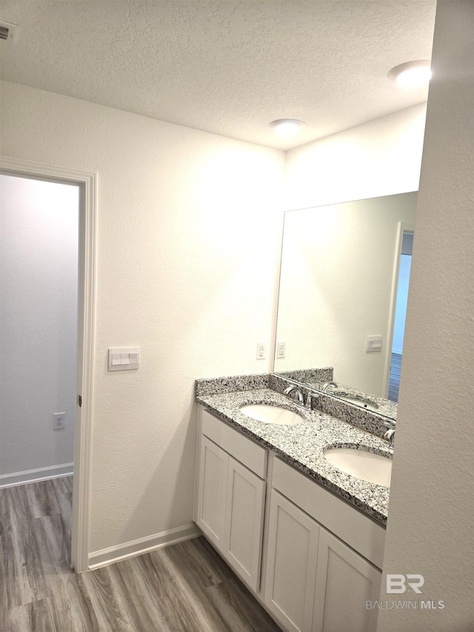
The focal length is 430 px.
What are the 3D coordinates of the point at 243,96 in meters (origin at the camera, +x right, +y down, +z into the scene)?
(0.03, -0.96, 1.89)

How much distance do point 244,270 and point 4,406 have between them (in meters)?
1.90

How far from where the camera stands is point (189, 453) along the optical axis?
257 cm

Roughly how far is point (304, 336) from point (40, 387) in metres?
1.91

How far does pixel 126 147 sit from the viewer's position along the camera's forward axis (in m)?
2.18

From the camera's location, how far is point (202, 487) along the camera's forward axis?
8.24ft

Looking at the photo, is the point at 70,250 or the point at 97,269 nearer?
the point at 97,269

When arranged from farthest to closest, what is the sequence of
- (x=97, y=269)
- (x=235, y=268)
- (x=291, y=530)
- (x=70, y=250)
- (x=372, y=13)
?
1. (x=70, y=250)
2. (x=235, y=268)
3. (x=97, y=269)
4. (x=291, y=530)
5. (x=372, y=13)

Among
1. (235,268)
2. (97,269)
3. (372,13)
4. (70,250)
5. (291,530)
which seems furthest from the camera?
(70,250)

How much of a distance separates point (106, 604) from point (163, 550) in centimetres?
49

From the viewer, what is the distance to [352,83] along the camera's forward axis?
5.61 ft

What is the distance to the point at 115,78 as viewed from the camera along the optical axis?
70.3 inches

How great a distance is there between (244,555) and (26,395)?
189cm

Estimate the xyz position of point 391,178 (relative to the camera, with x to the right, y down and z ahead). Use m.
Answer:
(0.72, -0.64, 2.03)

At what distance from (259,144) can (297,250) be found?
2.18ft

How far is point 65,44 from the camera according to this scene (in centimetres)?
154

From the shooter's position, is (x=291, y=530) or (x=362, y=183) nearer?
(x=291, y=530)

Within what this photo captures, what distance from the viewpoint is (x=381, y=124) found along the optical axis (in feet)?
6.75

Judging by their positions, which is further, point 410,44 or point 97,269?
point 97,269

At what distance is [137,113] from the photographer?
7.16 ft

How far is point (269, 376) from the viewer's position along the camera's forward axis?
109 inches

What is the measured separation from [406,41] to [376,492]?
1.49 m

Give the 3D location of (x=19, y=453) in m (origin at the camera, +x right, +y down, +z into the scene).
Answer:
(-1.54, 0.97, 3.08)
